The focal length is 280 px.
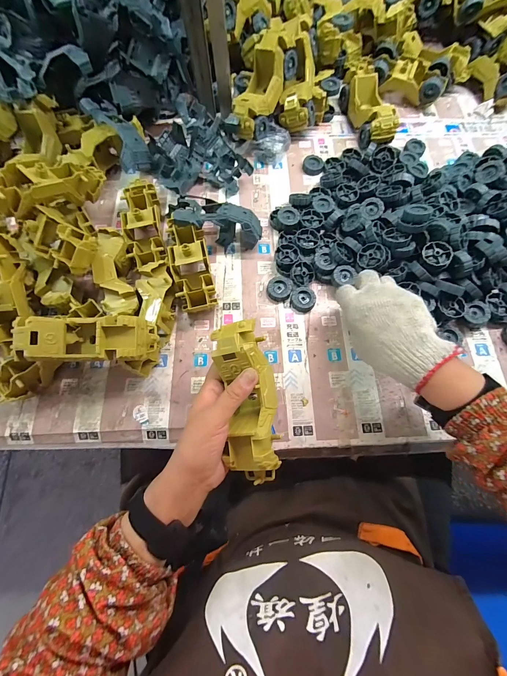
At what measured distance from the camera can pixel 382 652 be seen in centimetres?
19.9

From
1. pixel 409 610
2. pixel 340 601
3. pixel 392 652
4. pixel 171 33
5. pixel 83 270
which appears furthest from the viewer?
pixel 171 33

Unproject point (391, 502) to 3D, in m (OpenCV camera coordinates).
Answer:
(0.202, 0.241, 0.409)

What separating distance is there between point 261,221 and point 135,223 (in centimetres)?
21.0

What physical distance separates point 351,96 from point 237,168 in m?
0.278

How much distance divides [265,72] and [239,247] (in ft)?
1.033

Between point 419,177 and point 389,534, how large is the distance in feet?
1.858

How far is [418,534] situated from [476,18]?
93.2cm

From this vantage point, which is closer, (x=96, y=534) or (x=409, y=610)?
(x=409, y=610)

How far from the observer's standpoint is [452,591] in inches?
9.26

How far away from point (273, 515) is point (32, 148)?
0.738 meters

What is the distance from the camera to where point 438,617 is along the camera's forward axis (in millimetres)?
215

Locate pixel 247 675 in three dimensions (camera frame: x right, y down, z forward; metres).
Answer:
(-0.004, 0.233, 0.193)

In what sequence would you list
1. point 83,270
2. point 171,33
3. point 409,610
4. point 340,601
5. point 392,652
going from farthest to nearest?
point 171,33 → point 83,270 → point 340,601 → point 409,610 → point 392,652

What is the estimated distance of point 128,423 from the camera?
0.392m

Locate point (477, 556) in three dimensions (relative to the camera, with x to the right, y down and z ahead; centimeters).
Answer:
(54.7, 53.3, 68.2)

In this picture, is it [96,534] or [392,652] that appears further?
[96,534]

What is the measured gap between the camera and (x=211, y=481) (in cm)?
28.0

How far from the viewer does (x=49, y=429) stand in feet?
1.293

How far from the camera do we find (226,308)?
442 millimetres

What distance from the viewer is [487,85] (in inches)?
22.52

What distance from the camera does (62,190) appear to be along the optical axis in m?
0.409
